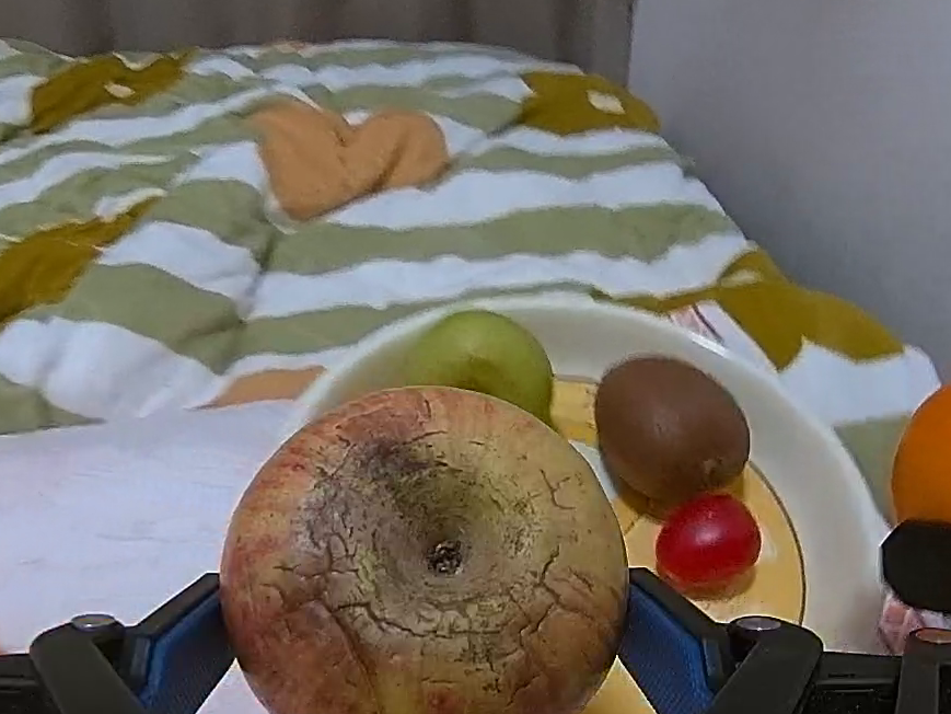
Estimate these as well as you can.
> With x increasing to the right across the image, is the x-coordinate of the green apple @ (485, 352) less than that of the kiwi @ (674, 435)?
1. yes
2. no
1
> Printed on a clear overhead transparency and flipped over, which side of the green apple @ (485, 352) would the kiwi @ (674, 435) show up on, left or right?
1. right
2. left
2
